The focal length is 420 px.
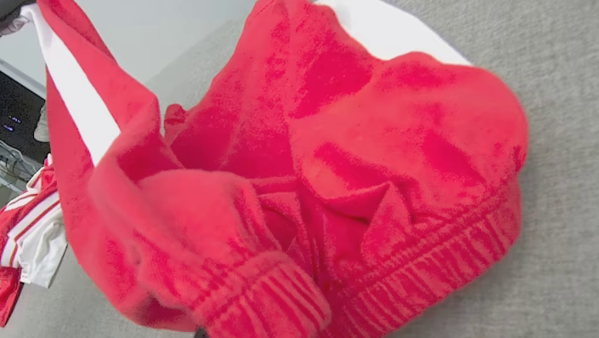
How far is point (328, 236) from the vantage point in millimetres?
150

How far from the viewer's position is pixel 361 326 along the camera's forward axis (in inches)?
5.27

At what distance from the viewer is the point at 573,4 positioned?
18.7cm

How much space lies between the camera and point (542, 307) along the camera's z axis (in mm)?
126

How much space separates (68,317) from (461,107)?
1.061 ft

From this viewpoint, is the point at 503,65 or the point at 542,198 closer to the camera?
the point at 542,198

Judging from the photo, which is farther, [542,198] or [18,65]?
[18,65]

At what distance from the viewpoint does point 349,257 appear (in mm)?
142

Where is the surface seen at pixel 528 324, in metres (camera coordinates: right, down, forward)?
(0.067, 0.046, 0.126)

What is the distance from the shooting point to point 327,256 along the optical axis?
145 millimetres

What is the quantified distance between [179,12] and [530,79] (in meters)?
0.783

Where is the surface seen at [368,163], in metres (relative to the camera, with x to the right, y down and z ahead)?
(0.023, -0.001, 0.154)

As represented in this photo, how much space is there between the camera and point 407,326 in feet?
0.476

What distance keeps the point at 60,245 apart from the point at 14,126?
5.564 feet

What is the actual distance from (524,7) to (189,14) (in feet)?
2.443

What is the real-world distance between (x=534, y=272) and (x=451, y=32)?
0.420 feet

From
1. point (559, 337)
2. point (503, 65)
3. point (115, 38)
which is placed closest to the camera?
point (559, 337)

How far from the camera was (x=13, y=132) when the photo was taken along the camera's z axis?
172.1 centimetres

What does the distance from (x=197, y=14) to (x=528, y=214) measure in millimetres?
803

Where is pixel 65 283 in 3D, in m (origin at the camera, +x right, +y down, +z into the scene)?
(-0.214, 0.102, 0.349)

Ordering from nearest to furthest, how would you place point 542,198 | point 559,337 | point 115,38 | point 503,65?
point 559,337 < point 542,198 < point 503,65 < point 115,38

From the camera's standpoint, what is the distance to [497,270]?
13.9 cm

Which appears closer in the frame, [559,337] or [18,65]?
[559,337]
